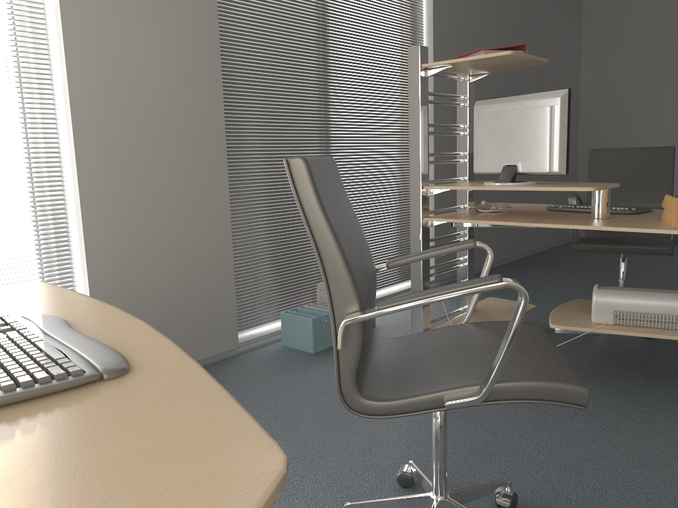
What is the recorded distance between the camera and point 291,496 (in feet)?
6.03

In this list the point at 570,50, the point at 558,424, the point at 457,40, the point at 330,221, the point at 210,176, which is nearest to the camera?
the point at 330,221

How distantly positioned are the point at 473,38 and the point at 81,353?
15.2 ft

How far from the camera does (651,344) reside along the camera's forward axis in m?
3.15

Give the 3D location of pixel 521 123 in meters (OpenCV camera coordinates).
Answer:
(0.85, -0.61, 2.72)

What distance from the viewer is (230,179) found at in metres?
3.19

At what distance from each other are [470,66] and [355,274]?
6.15ft

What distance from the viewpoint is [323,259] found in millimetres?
1289

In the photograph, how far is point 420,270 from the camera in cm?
301

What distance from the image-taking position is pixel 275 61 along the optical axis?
3.36 m

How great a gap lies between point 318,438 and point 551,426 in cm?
89

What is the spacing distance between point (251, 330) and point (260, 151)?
3.43 ft

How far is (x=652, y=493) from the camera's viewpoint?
1.79 m

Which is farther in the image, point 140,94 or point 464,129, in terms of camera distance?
point 464,129

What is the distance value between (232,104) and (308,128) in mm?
592

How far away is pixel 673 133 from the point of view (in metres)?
6.17

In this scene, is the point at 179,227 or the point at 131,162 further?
the point at 179,227

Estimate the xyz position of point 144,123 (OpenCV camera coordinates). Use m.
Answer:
(-0.90, -0.60, 2.71)

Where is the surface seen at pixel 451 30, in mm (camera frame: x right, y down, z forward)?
(884, -1750, 4599)

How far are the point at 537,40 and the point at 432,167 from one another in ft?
7.35

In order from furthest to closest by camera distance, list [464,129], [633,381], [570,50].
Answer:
[570,50] → [464,129] → [633,381]

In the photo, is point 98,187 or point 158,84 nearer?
point 98,187

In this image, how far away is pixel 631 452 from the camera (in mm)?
2038
